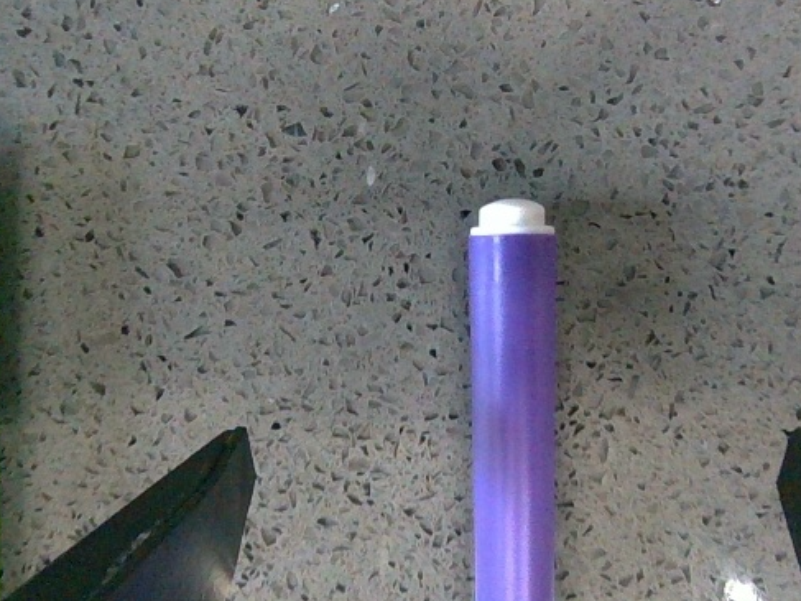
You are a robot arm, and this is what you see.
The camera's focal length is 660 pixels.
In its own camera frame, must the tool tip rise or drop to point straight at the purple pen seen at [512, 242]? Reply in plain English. That's a move up.
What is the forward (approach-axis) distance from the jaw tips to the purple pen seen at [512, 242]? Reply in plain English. The purple pen seen at [512, 242] is 0.027 metres ahead.
